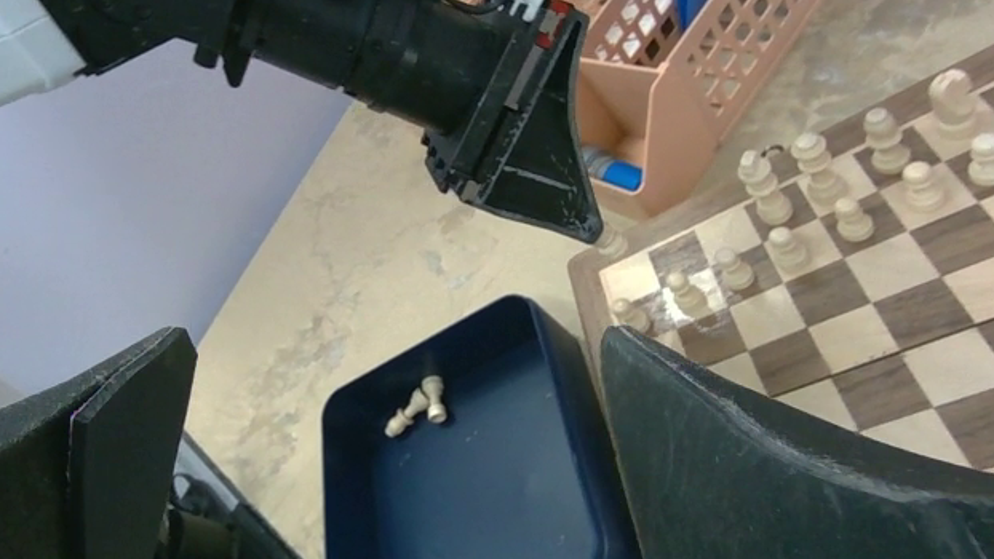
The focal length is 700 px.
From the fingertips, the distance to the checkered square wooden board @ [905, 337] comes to twenty-nine centimetres.
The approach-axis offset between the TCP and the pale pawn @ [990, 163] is sixteen centimetres.
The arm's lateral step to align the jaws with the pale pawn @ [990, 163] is twenty-eight centimetres to the right.
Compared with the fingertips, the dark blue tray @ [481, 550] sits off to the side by five centimetres to the right.
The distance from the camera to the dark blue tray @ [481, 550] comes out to forty-three centimetres.
